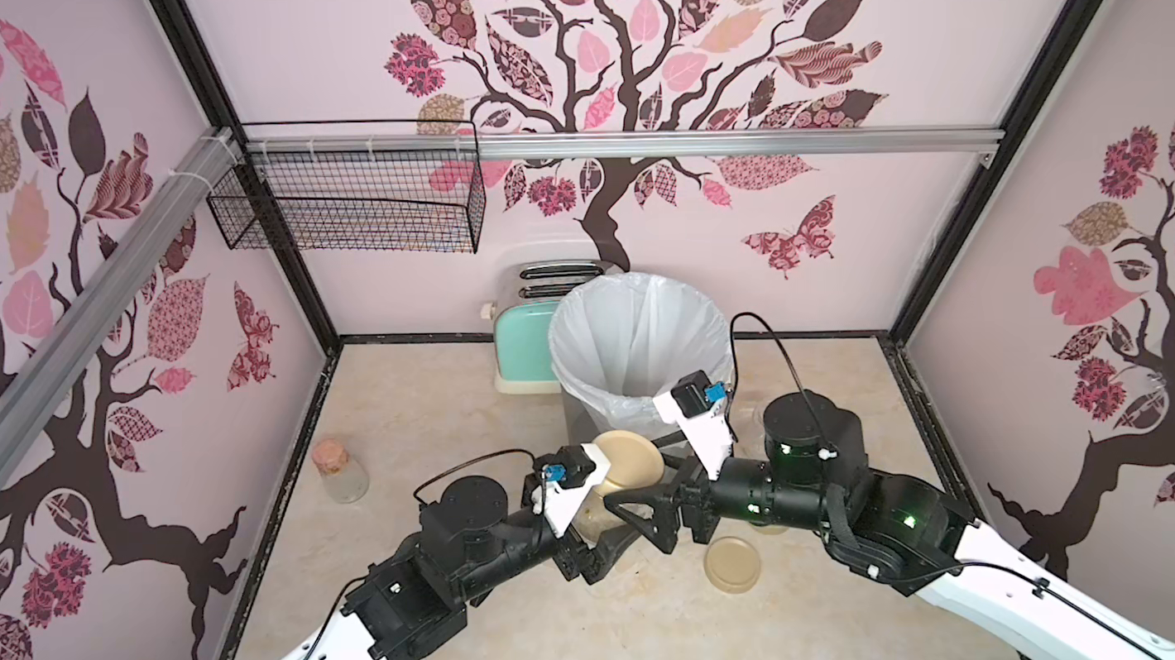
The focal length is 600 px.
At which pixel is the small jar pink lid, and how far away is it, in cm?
(342, 474), 93.8 cm
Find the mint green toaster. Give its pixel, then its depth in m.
(523, 322), 1.025 m
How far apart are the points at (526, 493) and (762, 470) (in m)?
0.245
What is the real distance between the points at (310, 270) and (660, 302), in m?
0.675
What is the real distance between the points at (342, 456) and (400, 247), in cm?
33.3
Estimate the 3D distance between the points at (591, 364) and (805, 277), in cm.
51.3
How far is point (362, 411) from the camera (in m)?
1.114
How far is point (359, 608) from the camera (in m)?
0.503
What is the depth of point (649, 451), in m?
0.626
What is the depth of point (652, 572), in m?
0.921
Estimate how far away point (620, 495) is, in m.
0.558
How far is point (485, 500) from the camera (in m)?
0.512
